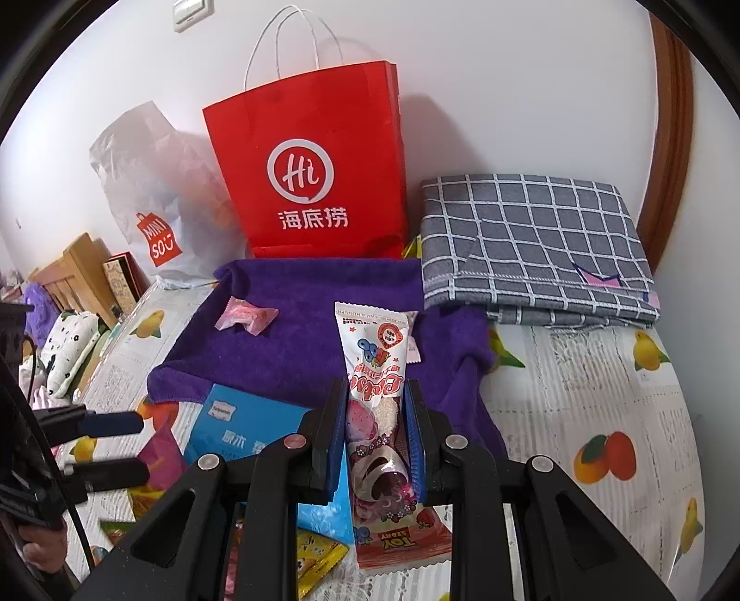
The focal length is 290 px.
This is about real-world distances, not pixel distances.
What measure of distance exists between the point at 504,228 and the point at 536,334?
143 millimetres

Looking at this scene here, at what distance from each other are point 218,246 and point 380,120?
296mm

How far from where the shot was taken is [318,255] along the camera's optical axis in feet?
1.242

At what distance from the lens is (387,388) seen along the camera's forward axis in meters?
0.115

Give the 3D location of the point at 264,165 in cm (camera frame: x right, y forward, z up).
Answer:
(-13.3, 28.9, 17.9)

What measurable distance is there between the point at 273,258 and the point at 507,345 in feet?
1.061

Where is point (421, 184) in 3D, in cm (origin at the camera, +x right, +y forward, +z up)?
(7.0, 40.3, 20.0)

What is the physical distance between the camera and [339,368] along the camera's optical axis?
28.1 centimetres

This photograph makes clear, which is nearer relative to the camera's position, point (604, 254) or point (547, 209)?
point (604, 254)

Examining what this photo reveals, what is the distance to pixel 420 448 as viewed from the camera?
0.080 m

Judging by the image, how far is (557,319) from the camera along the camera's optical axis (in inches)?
10.84

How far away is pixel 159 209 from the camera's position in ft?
0.980

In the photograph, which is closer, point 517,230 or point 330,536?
point 330,536

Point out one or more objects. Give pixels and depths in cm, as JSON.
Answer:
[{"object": "white shopping bag", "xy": [157, 208], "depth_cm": 29.6}, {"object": "long pink-and-white snack packet", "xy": [370, 351], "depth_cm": 12.6}, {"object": "fruit-print cover", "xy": [601, 416], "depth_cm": 20.4}, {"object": "purple towel", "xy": [301, 351], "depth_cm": 30.3}, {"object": "red paper bag", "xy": [314, 175], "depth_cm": 29.5}, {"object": "folded grey checked cloth", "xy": [531, 244], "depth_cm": 31.0}]

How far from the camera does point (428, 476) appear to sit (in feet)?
0.224

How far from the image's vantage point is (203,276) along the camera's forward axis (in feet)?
1.341

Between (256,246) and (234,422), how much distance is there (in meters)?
0.283

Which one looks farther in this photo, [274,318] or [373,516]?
[274,318]
